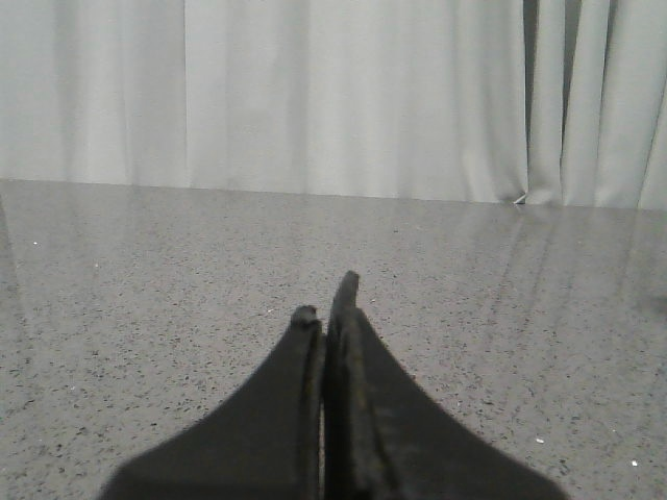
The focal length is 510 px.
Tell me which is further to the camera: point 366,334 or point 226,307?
point 226,307

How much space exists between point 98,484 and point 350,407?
0.20m

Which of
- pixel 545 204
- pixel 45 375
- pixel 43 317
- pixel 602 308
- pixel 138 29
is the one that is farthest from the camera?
pixel 545 204

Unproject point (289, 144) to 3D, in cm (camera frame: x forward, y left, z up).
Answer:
(77.4, 6.9, 12.5)

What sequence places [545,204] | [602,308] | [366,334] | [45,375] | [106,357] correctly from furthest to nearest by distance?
[545,204], [602,308], [106,357], [45,375], [366,334]

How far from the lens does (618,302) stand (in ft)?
1.46

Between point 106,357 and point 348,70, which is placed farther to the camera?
point 348,70

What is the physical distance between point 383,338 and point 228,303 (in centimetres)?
12.7

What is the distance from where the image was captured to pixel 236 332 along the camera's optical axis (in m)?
0.36

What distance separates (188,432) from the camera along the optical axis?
6.8 cm

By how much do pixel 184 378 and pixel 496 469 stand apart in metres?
0.27

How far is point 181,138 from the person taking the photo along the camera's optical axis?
765 mm

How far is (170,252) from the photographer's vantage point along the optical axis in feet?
1.68

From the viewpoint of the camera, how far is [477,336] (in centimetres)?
37.0

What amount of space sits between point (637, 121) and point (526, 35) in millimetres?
215

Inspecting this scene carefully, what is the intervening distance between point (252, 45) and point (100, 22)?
21.1 centimetres

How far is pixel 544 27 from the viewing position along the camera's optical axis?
722mm

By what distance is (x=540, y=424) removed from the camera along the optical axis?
278mm

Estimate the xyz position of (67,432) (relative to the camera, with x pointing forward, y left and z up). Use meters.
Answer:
(0.254, 0.132, -0.101)

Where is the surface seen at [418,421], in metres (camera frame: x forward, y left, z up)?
(0.073, -0.012, -0.028)

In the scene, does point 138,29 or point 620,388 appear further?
point 138,29

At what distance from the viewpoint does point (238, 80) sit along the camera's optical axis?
2.431 feet

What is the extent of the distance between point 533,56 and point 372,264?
440 mm
